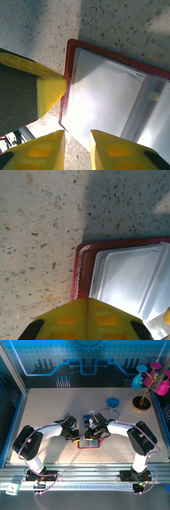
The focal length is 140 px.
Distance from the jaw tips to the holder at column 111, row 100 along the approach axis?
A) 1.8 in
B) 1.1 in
B) 1.1 in
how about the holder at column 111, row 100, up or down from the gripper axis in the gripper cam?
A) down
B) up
B) up
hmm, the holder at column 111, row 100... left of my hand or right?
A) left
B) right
B) right
